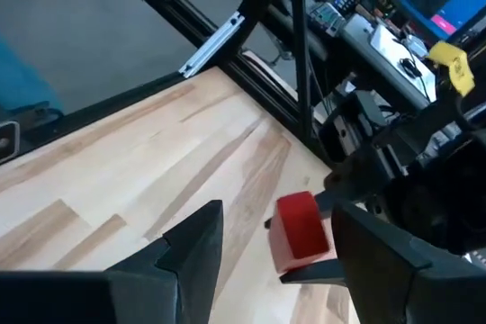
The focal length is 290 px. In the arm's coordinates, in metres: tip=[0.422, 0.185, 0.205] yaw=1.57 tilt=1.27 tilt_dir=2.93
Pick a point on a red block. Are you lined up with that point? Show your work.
Red block: at (296, 235)
Spot straight below the gripper: (274, 215)
Gap right in the picture ≈ 0.009 m
Gap up in the picture ≈ -0.007 m
Picture right, in the arm's axes = (cos(yaw), sin(yaw)) = (cos(1.57), sin(1.57)) = (0.001, 1.000)
Picture up, in the arm's axes = (-sin(yaw), cos(yaw)) = (-1.000, 0.001)
Move = gap right × picture right + gap up × picture up = 0.009 × (0.001, 1.000) + (-0.007) × (-1.000, 0.001) = (0.007, 0.009) m
Goal = tip + move = (0.422, 0.185) + (0.007, 0.009) = (0.429, 0.194) m
Length of the move = √(0.007² + 0.009²) = 0.011 m
Lined up (within 0.02 m)? 0.011 < 0.02, so yes
